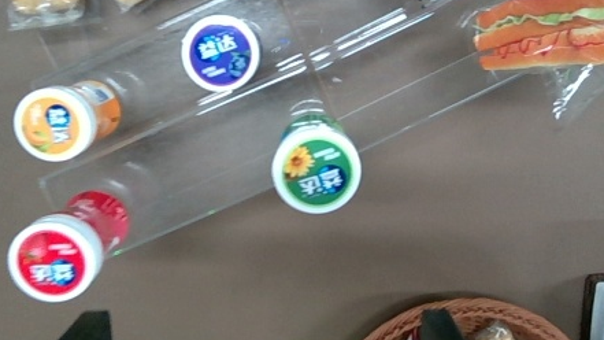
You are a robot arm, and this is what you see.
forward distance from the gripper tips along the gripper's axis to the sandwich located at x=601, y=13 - 15 centimetres
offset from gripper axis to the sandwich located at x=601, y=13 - 18 centimetres right, 10 centimetres up
